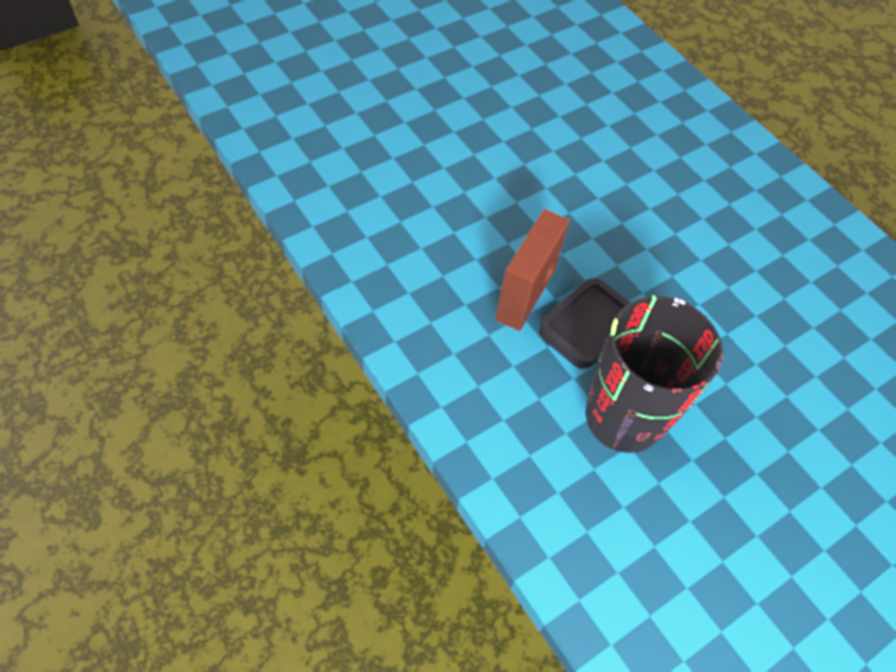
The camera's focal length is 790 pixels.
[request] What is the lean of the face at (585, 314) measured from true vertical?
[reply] 90°
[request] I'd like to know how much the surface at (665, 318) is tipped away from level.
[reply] 89°
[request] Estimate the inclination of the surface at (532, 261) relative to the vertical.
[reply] 90°
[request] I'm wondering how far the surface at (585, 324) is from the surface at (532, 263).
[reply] 4 in
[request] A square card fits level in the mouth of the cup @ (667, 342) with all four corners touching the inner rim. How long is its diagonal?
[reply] 3 in
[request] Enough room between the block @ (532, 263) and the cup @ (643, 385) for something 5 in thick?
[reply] no
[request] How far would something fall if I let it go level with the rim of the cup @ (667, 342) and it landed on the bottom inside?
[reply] 5 in
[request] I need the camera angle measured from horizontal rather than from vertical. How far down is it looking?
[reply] 58°
